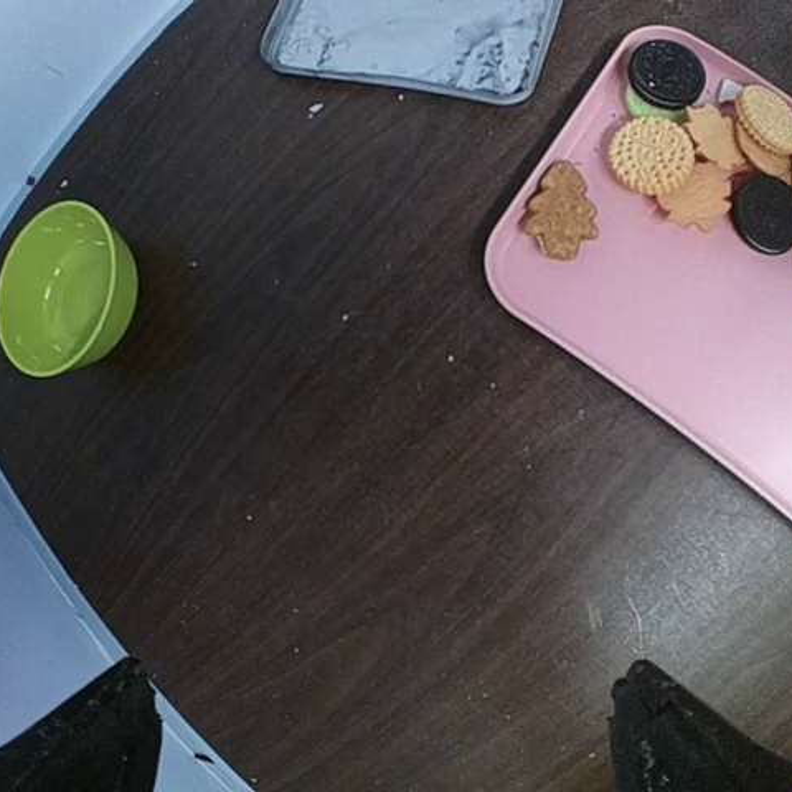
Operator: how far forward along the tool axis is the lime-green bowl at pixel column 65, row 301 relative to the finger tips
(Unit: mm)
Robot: about 281 millimetres
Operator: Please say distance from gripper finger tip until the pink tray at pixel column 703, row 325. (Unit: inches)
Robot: about 10.3 inches
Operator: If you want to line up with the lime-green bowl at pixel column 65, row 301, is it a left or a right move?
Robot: left
